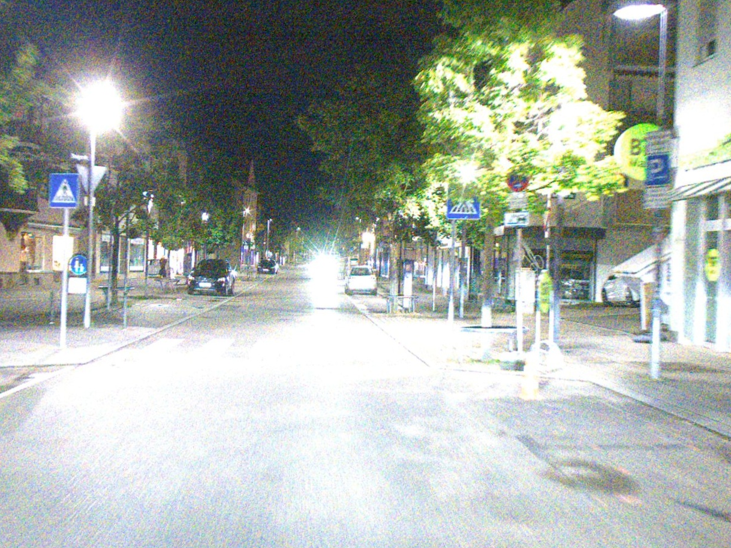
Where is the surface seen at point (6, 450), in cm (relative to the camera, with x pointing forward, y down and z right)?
(813, 143, -305)

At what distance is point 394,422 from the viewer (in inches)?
386

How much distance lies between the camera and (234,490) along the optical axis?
6.85 m

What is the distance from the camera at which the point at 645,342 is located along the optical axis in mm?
19842

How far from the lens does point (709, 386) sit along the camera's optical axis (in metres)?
12.8

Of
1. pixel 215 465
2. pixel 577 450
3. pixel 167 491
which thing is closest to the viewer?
pixel 167 491

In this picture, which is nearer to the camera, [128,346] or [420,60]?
[420,60]

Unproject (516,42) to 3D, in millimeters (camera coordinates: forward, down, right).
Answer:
(15630, -3552, 2418)

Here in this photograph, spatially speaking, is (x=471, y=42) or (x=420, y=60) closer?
(x=471, y=42)

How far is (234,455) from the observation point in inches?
320

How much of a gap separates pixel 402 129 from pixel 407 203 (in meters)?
4.80

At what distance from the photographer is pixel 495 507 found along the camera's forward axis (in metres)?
6.47

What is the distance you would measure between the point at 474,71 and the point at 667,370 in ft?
18.1

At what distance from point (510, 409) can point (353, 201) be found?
26411mm

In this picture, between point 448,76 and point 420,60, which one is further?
point 420,60

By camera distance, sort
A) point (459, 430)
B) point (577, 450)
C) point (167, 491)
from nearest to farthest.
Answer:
point (167, 491)
point (577, 450)
point (459, 430)

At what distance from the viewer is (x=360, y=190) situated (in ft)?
104

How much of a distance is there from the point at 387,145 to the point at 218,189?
36615mm

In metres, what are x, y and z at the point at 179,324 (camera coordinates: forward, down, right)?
(26.06, 1.29, -5.03)

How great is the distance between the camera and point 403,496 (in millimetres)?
6722

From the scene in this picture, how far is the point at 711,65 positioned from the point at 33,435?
14.4m

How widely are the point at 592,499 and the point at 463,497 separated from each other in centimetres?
88

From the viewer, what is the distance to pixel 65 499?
6.44 metres
